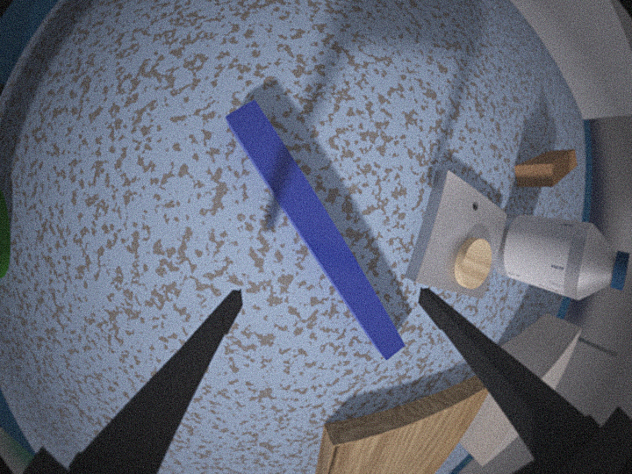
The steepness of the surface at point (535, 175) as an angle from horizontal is 90 deg.
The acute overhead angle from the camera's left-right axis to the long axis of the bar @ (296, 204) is 57 deg.
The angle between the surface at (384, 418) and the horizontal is 90 deg.
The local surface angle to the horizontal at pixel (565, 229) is 90 deg.
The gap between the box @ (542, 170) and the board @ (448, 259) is 56 mm.
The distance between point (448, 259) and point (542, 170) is 152 mm.
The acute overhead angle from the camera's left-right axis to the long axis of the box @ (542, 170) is 19 deg.
